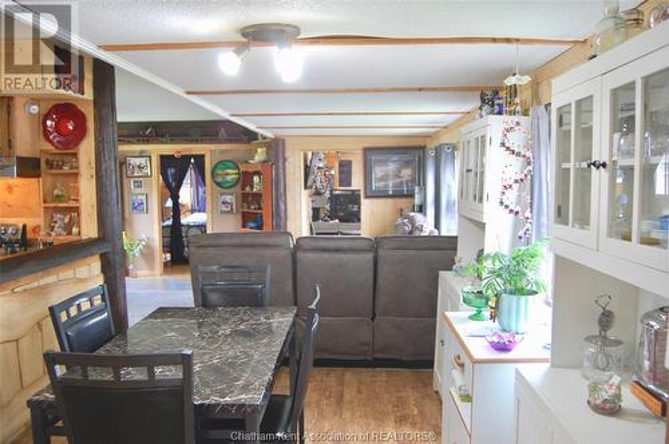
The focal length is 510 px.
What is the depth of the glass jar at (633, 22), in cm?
157.2
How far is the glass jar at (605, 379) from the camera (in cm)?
187.1
